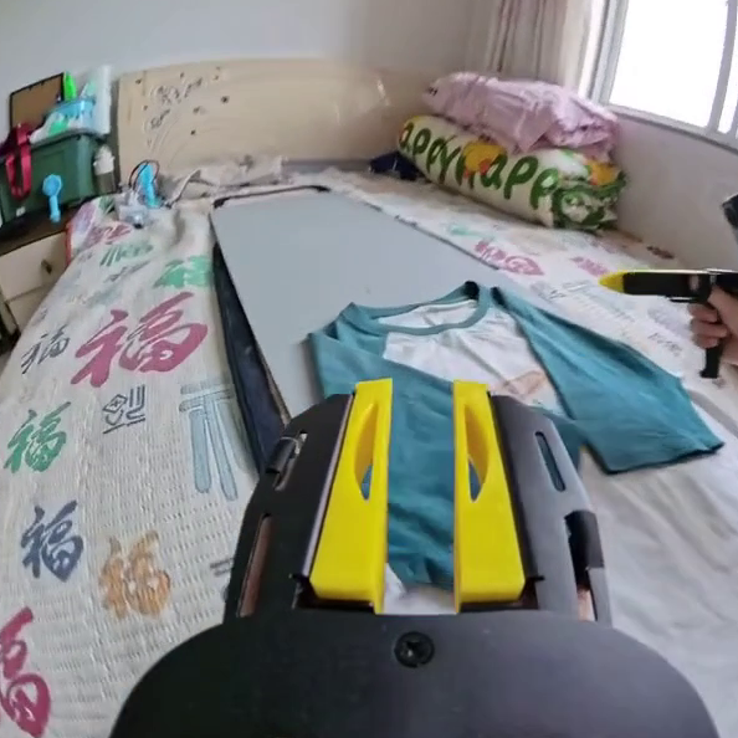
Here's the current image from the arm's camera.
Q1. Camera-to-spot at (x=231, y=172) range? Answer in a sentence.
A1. The depth of the spot at (x=231, y=172) is 155.1 centimeters.

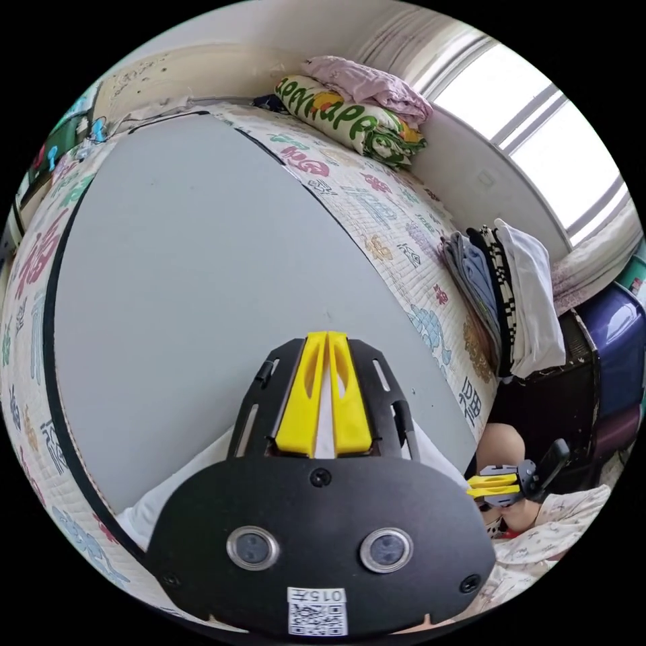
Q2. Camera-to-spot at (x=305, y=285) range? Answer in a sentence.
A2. The depth of the spot at (x=305, y=285) is 26.8 centimeters.

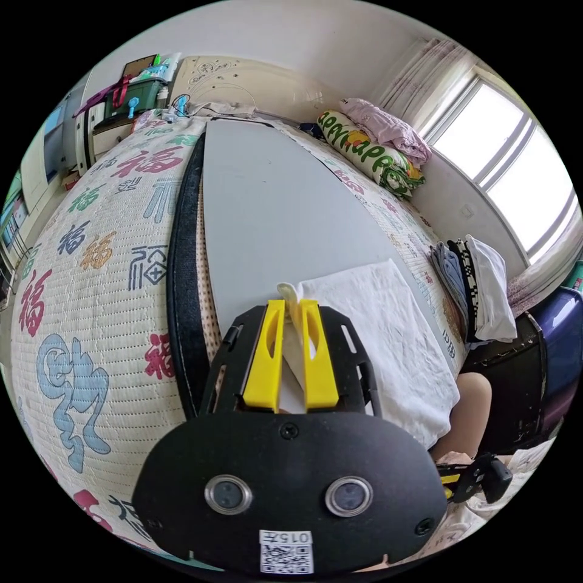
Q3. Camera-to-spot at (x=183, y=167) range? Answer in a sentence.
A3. The depth of the spot at (x=183, y=167) is 34.6 centimeters.

